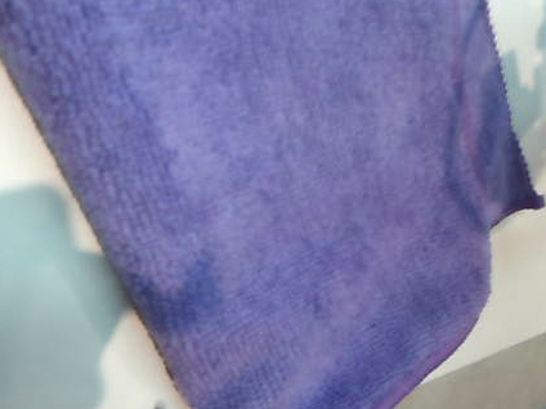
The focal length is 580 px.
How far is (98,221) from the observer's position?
141 millimetres

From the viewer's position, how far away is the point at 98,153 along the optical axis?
13.6 cm

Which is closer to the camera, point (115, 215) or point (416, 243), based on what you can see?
point (115, 215)

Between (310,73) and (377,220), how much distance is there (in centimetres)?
5.6

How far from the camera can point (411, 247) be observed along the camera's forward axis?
208 millimetres

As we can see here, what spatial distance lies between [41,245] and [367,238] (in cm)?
10.3

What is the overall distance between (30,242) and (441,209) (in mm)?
140

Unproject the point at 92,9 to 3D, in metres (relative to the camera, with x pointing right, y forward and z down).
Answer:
(-0.040, 0.128, -0.043)

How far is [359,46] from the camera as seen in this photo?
179mm

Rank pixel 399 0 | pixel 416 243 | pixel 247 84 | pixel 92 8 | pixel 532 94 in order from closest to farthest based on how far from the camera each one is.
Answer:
pixel 92 8
pixel 247 84
pixel 399 0
pixel 416 243
pixel 532 94

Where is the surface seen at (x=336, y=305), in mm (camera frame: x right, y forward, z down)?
(21, 190, 33)

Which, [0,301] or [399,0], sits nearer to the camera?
[0,301]

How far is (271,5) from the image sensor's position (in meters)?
0.16

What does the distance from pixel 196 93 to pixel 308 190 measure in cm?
4.9

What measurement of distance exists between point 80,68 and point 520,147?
6.89 inches

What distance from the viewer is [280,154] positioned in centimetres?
17.2

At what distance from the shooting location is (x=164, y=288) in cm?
15.0

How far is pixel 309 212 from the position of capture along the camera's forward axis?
0.18 meters

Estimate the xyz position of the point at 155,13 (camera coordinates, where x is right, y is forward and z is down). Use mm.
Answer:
(-28, 138, -45)

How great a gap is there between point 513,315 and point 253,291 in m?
0.15

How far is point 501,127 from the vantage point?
0.22 metres

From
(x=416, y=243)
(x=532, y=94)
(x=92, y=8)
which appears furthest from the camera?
(x=532, y=94)

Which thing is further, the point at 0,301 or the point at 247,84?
the point at 247,84
